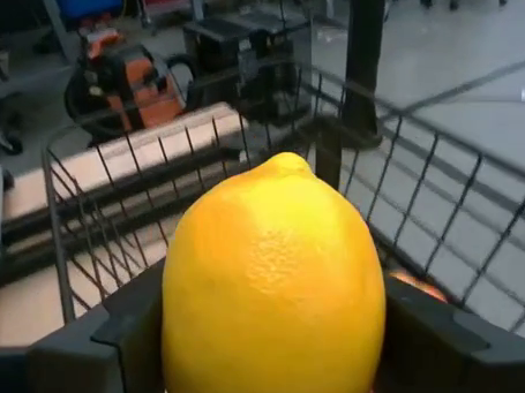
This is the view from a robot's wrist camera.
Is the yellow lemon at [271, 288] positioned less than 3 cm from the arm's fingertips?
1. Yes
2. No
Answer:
2
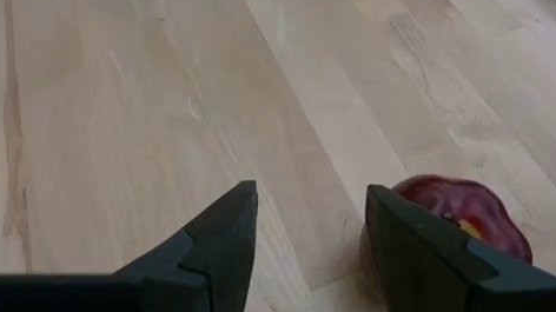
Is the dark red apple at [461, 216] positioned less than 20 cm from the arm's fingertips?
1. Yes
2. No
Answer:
1
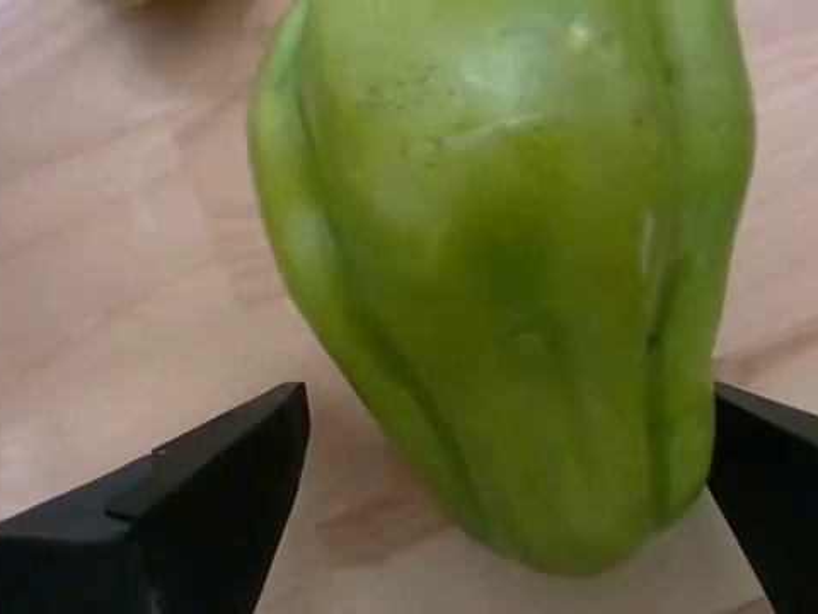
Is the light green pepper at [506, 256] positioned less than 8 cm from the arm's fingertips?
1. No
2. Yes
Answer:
2
